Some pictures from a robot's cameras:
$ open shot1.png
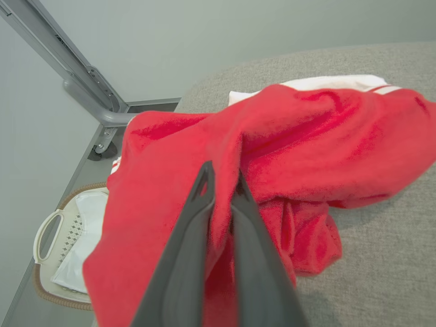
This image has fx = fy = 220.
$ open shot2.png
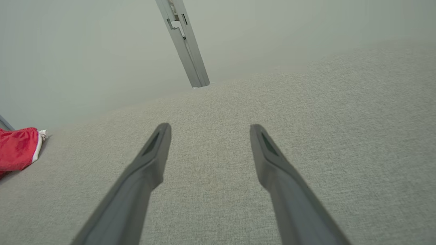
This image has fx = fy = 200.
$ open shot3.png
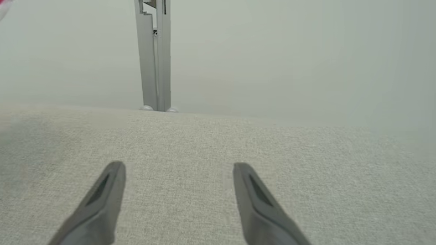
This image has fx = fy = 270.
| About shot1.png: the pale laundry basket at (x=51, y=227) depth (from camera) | 516mm |
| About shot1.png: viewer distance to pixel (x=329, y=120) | 138mm |
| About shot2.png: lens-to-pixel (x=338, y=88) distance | 308mm |
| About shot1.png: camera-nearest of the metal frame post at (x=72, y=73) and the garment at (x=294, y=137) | the garment |
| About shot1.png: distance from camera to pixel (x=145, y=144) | 158mm |
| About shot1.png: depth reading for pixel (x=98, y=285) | 100mm |
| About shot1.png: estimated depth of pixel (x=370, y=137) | 134mm |
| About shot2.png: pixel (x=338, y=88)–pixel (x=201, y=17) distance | 494mm |
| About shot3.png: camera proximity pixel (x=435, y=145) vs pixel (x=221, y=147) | pixel (x=221, y=147) |
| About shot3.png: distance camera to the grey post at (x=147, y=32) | 641mm |
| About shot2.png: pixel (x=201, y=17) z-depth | 629mm |
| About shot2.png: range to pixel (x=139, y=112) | 438mm |
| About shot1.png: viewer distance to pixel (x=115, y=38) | 573mm |
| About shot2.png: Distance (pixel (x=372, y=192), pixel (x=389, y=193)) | 13mm |
